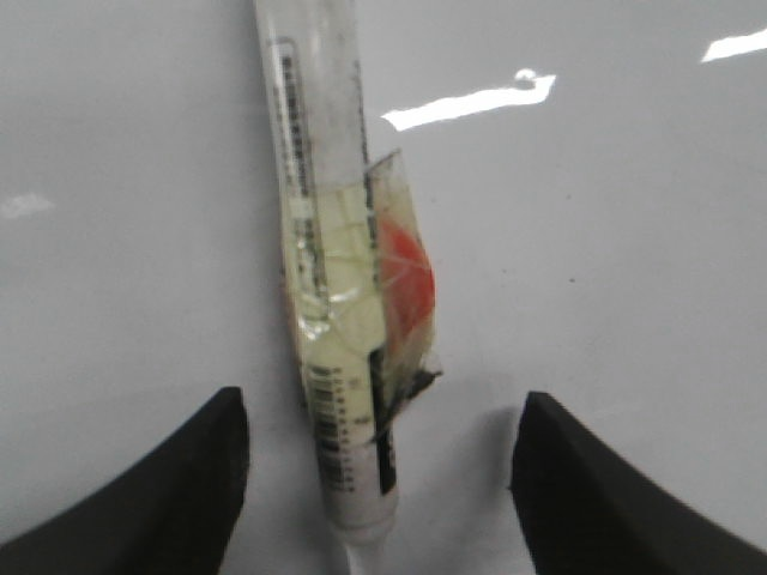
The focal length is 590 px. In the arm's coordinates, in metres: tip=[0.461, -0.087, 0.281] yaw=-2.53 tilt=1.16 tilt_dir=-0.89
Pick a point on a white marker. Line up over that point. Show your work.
White marker: pixel (330, 276)
Where the gripper would land: (382, 431)
Gap right in the picture ≈ -0.004 m
Gap up in the picture ≈ 0.008 m
Picture right, in the arm's axes = (cos(yaw), sin(yaw)) = (cos(-2.53), sin(-2.53)) = (-0.819, -0.574)
Picture up, in the arm's axes = (-sin(yaw), cos(yaw)) = (0.574, -0.819)
Move = gap right × picture right + gap up × picture up = -0.004 × (-0.819, -0.574) + 0.008 × (0.574, -0.819) = (0.008, -0.004) m
Goal = tip + move = (0.461, -0.087) + (0.008, -0.004) = (0.469, -0.091) m
Distance to move = √(0.008² + (-0.004)²) = 0.009 m
Lined up already (within 0.02 m)? 0.009 < 0.02, so yes
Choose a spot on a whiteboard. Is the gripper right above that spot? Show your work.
Whiteboard: pixel (623, 240)
Where the gripper would land: (382, 431)
Gap right in the picture ≈ 0.053 m
Gap up in the picture ≈ 0.034 m
Picture right, in the arm's axes = (cos(yaw), sin(yaw)) = (cos(-2.53), sin(-2.53)) = (-0.819, -0.574)
Picture up, in the arm's axes = (-sin(yaw), cos(yaw)) = (0.574, -0.819)
Move = gap right × picture right + gap up × picture up = 0.053 × (-0.819, -0.574) + 0.034 × (0.574, -0.819) = (-0.024, -0.058) m
Goal = tip + move = (0.461, -0.087) + (-0.024, -0.058) = (0.437, -0.145) m
Distance to move = √((-0.024)² + (-0.058)²) = 0.063 m
Lined up (within 0.02 m)? 0.063 ≥ 0.02, so no
